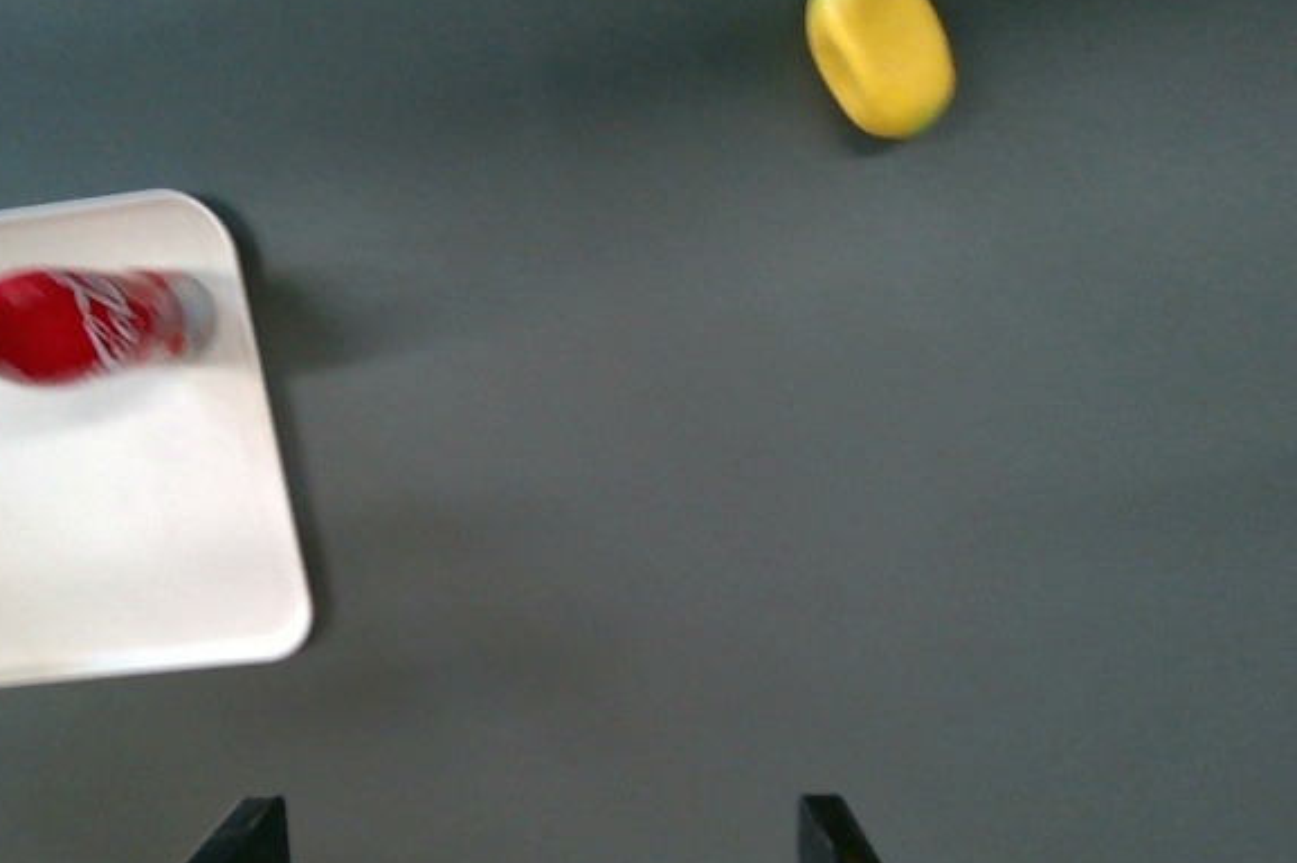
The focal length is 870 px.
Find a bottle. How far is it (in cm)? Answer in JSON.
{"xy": [50, 324], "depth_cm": 35.3}
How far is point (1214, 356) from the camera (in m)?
0.457
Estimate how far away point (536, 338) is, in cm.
46.7
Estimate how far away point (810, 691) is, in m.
0.514
